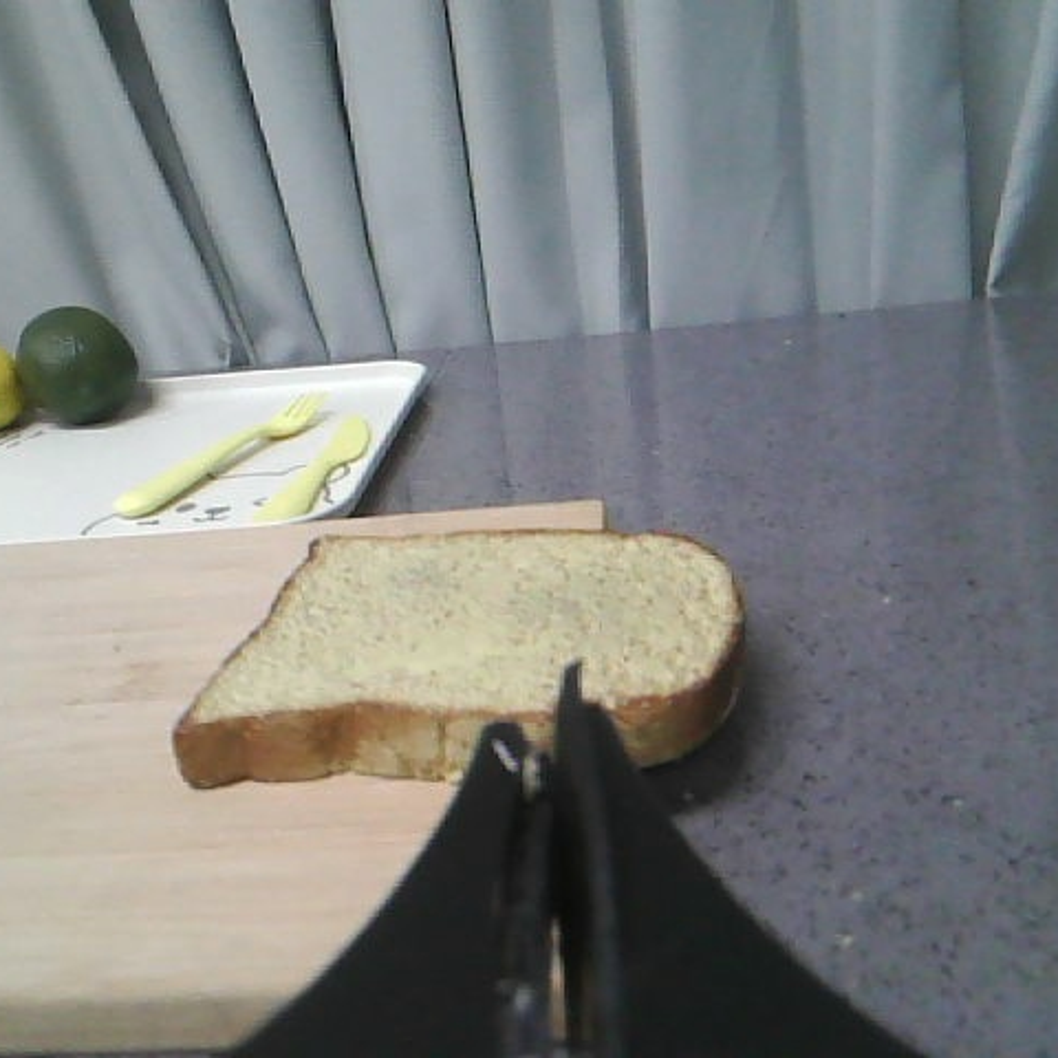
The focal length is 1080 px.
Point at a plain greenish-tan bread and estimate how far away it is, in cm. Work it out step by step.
Pixel: (395, 644)
Edge pixels: (225, 662), (741, 647)
Span in the image = sqrt((741 - 225)**2 + (662 - 647)**2) = 516 px
Physical span ~ 14.1 cm
Depth = focal length * physical span / span in the image = 1080 * 14.1 / 516 = 29.5 cm
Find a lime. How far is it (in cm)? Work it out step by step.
Pixel: (78, 364)
Edge pixels: (47, 408), (107, 318)
Span in the image = sqrt((107 - 47)**2 + (408 - 318)**2) = 108 px
Physical span ~ 6.5 cm
Depth = focal length * physical span / span in the image = 1080 * 6.5 / 108 = 65.0 cm
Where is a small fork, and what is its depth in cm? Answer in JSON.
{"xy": [142, 501], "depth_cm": 50.7}
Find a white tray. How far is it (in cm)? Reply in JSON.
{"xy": [38, 479], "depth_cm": 57.6}
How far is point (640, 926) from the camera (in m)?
0.07
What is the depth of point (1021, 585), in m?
0.36
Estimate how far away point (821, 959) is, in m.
0.23
